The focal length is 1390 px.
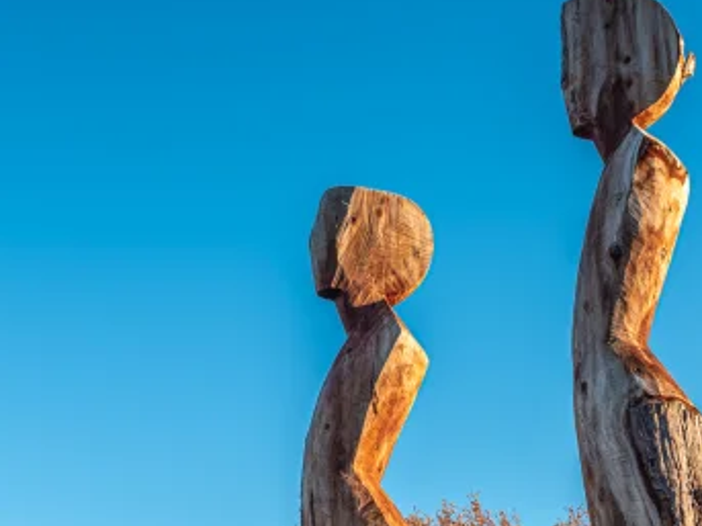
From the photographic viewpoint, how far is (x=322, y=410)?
7096mm

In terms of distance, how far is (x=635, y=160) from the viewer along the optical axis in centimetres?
607

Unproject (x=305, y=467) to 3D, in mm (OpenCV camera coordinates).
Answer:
(-230, 1044, 7070)

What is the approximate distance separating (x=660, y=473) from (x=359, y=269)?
2.32m

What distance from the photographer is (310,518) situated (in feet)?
22.8

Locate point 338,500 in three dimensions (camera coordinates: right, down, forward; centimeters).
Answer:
(-6, 116, 679)

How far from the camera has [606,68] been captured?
21.4 feet

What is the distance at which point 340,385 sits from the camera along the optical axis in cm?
704

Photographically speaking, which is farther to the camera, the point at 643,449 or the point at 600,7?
the point at 600,7

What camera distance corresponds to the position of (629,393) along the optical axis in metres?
5.66

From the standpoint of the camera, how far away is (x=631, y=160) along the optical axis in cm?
609

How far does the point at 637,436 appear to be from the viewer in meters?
5.57

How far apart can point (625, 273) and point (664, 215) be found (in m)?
0.34

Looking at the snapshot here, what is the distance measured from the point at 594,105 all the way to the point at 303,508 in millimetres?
2458

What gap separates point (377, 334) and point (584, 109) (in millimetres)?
1541

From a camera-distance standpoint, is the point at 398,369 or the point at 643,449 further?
the point at 398,369

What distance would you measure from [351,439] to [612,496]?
5.51 ft

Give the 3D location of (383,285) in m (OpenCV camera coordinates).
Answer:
(0.17, 0.12, 7.34)

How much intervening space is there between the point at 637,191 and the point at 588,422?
40.3 inches

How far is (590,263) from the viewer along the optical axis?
20.0 ft

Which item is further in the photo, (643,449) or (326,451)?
(326,451)
